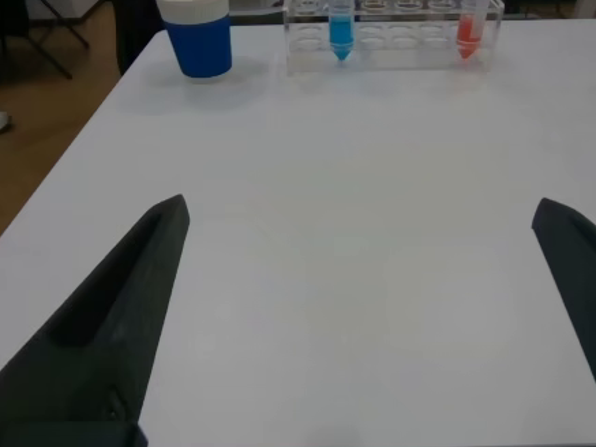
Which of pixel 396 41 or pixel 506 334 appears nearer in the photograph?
pixel 506 334

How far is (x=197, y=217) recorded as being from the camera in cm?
34.1

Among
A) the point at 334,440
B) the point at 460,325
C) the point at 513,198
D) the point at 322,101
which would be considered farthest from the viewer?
the point at 322,101

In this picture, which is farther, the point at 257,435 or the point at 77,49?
the point at 77,49

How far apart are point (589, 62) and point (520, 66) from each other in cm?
8.8

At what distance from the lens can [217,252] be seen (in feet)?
1.022

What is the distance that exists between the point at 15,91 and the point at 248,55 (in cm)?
211.8

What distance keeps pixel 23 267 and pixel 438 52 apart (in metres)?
0.464

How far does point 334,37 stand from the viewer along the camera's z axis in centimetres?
49.1

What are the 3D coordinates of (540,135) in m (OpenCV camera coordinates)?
(0.227, -0.082, 0.397)

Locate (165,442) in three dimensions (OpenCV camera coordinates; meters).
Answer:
(-0.065, 0.108, 0.219)

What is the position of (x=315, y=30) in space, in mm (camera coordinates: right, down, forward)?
(23, -240, 550)

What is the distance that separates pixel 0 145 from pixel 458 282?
6.733 ft

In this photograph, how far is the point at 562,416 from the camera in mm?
212

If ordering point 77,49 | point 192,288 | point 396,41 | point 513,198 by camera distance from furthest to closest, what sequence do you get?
1. point 77,49
2. point 396,41
3. point 513,198
4. point 192,288

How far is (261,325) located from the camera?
265mm

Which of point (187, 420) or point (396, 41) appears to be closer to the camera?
point (187, 420)

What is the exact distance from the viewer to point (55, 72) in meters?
2.332

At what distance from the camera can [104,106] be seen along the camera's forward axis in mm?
477

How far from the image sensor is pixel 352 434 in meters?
0.215

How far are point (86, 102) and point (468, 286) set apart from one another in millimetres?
2172

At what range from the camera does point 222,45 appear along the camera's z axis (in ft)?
1.609

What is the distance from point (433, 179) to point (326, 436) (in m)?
0.224
